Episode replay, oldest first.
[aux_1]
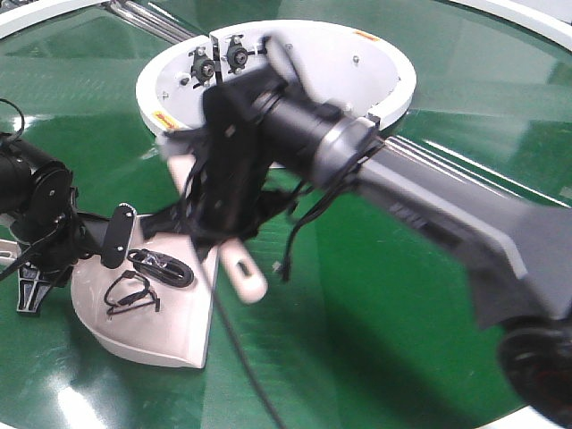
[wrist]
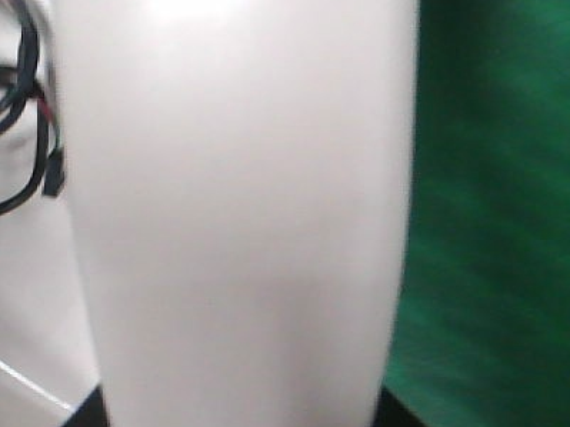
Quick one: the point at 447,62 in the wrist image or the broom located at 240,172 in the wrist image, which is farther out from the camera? The point at 447,62 in the wrist image
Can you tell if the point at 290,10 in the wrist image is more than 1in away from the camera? Yes
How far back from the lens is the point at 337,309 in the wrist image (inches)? 3.0in
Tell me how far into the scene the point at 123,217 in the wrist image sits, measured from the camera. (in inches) 2.8in
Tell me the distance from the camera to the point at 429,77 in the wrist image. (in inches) 9.8in
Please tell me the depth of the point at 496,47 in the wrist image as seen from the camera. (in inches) 9.7in
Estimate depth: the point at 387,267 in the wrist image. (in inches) 3.1in
